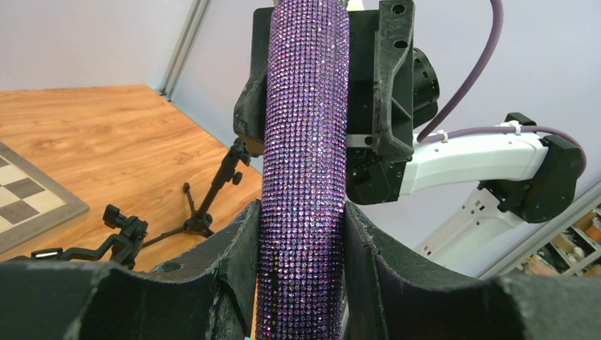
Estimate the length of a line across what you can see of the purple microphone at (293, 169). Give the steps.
Physical size ≈ 3.6 cm
Edge pixels: (263, 168), (345, 171)
Size in the image = √((345 − 263)² + (171 − 168)²) = 82 px
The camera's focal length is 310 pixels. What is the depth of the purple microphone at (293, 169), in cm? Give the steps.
Depth = focal length × physical size ÷ size in the image = 310 × 3.6 ÷ 82 = 13.6 cm
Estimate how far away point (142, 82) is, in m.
0.83
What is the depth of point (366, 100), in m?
0.21
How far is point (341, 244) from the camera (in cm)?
12.8
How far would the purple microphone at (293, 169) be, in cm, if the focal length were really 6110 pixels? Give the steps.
Depth = focal length × physical size ÷ size in the image = 6110 × 3.6 ÷ 82 = 268.2 cm
